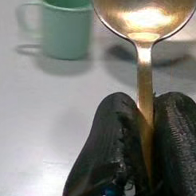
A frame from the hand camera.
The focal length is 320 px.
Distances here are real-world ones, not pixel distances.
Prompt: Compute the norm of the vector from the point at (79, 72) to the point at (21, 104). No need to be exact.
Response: 0.10 meters or so.

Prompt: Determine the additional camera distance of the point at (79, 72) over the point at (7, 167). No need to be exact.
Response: 0.14 meters more distance.

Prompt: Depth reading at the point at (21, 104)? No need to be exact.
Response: Close to 0.37 meters.

